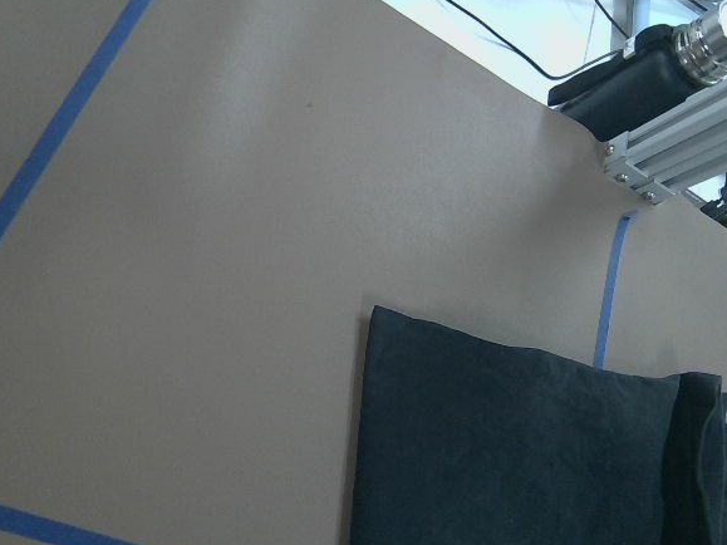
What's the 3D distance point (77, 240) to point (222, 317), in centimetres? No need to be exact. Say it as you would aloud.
Nine centimetres.
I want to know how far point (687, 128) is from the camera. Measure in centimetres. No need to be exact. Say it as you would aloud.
Forty-three centimetres.
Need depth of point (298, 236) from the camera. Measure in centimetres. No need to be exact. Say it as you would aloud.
Thirty-seven centimetres.
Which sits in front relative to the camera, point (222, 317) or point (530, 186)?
Point (222, 317).
